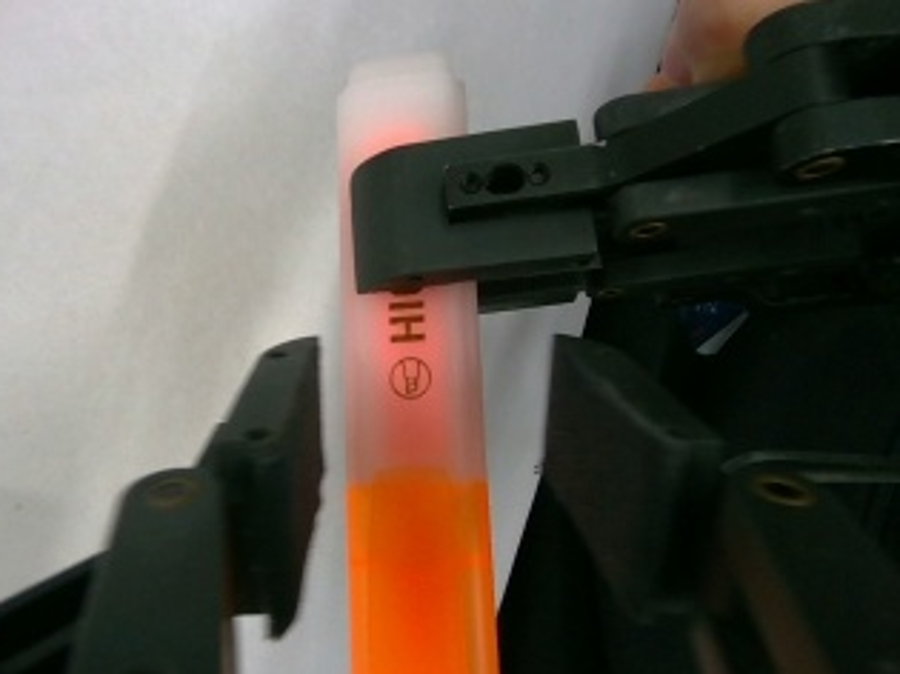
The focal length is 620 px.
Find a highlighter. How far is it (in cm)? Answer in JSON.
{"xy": [421, 584], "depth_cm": 10.2}
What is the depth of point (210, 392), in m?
0.172
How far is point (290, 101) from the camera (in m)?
0.179
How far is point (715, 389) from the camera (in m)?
0.245
